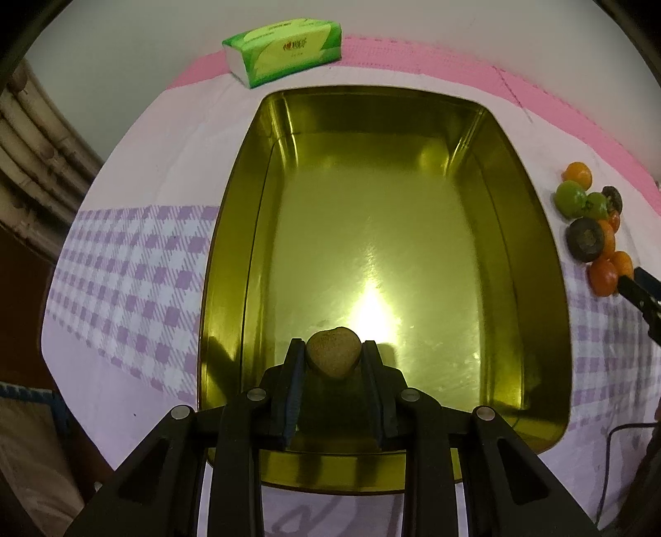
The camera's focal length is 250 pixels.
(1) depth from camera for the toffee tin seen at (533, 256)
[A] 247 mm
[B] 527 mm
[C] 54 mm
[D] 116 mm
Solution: D
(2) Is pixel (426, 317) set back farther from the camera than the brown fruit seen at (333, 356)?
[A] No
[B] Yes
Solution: B
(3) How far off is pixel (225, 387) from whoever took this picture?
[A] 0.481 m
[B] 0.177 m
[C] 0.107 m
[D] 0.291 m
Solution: C
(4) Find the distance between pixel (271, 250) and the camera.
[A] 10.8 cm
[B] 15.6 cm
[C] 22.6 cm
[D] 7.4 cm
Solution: B
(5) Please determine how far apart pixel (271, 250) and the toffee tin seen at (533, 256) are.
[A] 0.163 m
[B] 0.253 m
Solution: A
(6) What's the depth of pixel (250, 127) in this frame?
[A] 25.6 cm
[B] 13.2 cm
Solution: B
